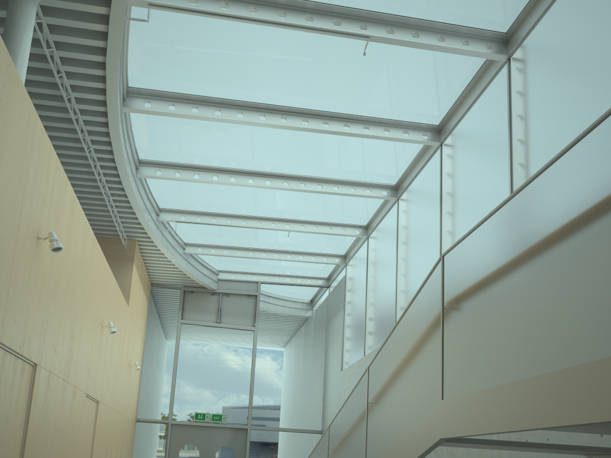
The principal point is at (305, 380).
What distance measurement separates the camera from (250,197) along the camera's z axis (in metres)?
9.49

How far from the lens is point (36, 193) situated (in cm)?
458

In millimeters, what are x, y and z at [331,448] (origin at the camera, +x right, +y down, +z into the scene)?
(308, 802, 6017)

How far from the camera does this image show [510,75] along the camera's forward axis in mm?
5767

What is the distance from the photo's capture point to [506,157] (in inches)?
224

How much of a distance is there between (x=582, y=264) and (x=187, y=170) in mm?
7651

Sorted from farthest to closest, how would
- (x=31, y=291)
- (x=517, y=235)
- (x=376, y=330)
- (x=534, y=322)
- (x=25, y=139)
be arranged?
1. (x=376, y=330)
2. (x=31, y=291)
3. (x=25, y=139)
4. (x=517, y=235)
5. (x=534, y=322)

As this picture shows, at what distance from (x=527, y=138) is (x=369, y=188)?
400 cm

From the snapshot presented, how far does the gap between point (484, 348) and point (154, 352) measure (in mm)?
11174

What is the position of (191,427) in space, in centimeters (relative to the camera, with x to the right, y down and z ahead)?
(-288, 120, 1282)

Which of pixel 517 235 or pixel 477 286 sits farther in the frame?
pixel 477 286

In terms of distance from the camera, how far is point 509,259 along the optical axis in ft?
8.72

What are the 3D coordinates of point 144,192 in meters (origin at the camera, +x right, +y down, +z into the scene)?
(-2.84, -3.31, 8.91)

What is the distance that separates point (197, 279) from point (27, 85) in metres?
6.78

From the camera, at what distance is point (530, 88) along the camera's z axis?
536 cm

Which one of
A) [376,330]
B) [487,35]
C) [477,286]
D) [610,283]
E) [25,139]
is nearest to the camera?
[610,283]

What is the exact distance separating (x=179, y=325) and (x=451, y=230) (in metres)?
8.12

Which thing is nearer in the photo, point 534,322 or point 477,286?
point 534,322

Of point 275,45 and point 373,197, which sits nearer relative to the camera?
point 275,45

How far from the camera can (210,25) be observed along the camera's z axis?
5577mm

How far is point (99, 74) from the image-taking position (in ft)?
18.5

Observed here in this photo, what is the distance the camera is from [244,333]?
1343 centimetres

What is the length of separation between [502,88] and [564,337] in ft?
16.6
